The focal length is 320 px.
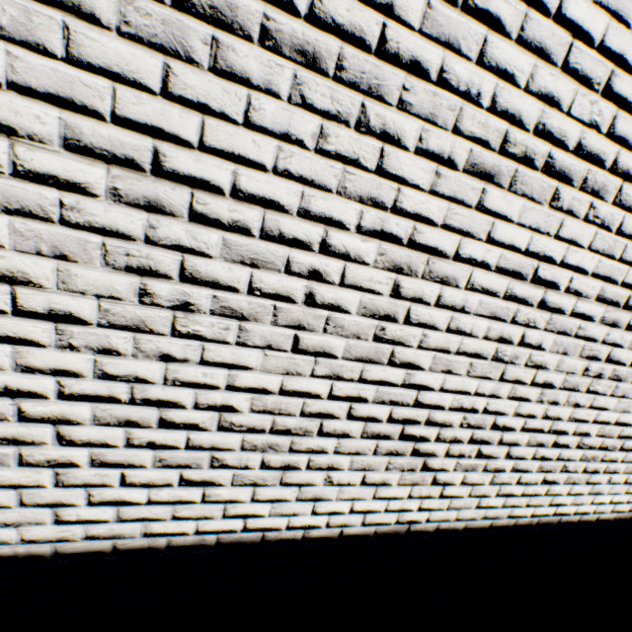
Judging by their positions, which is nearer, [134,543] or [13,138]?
[13,138]

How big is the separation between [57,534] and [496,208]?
2.56 meters

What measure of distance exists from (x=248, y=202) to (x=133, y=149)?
0.39 m

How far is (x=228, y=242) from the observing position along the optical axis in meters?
1.21

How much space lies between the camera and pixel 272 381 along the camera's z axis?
148 centimetres

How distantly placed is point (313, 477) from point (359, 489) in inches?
13.4

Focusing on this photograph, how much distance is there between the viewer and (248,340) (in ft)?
4.51

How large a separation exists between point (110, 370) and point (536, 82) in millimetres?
2070

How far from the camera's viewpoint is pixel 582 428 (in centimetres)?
226

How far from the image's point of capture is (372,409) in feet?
5.58

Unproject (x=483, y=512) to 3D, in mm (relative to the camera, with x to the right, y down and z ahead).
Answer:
(1246, 1459, 2352)

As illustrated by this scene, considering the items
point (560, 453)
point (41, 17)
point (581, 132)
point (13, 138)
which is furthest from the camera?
point (560, 453)

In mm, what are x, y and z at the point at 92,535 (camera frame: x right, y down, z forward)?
(-1102, 1082, 1557)

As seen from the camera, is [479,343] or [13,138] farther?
[479,343]

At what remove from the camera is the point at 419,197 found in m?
1.33

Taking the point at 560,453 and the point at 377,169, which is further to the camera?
the point at 560,453

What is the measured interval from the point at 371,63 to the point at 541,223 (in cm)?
108

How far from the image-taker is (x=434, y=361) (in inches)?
66.4

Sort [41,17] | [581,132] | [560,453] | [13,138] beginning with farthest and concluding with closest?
1. [560,453]
2. [581,132]
3. [13,138]
4. [41,17]

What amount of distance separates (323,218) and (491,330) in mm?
1116

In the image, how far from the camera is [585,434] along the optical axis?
2.30 metres

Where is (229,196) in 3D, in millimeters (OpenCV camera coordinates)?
(-313, -435, 1146)

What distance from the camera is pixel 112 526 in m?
1.57
